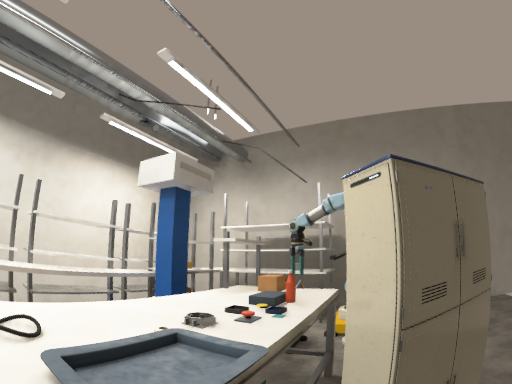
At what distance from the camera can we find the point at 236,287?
2409mm

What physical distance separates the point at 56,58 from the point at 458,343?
511.3 centimetres

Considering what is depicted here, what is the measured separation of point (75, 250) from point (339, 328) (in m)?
4.763

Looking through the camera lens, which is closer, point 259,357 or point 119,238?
point 259,357

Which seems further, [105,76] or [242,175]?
[242,175]

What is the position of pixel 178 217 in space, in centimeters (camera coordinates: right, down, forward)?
(-85.4, 28.1, 275.8)

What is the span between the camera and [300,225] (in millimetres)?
1301

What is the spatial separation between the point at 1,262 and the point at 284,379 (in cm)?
293.2

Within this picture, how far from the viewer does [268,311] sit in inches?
51.12

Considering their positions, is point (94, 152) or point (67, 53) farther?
point (94, 152)

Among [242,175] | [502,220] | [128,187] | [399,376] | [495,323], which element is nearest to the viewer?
[399,376]

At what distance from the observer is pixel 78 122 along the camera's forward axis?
429.7 centimetres

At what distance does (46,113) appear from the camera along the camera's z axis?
11.859 feet

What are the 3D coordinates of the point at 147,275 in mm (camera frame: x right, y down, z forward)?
(-1451, 1116, 3132)

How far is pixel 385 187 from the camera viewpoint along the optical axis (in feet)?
2.311

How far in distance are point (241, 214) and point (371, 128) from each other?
3.682m

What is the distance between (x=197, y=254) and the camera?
21.775 ft

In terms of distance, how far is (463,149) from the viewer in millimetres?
4216

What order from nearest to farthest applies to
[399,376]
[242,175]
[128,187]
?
[399,376] < [128,187] < [242,175]

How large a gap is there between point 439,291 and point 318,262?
187.24 inches

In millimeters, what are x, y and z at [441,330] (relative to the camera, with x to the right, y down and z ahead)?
(623, 465, 624)

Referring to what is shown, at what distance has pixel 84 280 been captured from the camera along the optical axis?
4104 millimetres

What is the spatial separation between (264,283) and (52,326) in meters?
1.733
